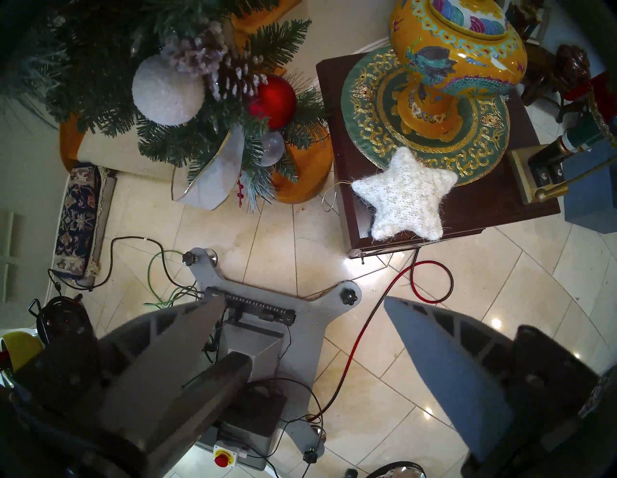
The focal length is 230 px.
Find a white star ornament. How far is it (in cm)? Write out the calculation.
Position in the image: (405, 195)
Opposite edges: (351, 183), (439, 206)
Apparent size = √((439 − 351)² + (206 − 183)²) = 91 px
Physical size ≈ 11.0 cm
Distance from the camera = focal length × physical size ÷ apparent size = 230 × 11.0 ÷ 91 = 27.8 cm
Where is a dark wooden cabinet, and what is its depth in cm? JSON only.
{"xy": [467, 213], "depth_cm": 29.7}
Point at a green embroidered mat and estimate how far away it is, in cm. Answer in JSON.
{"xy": [367, 110], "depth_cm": 33.0}
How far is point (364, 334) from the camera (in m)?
0.944
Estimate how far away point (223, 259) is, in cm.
108.2
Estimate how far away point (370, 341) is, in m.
0.937
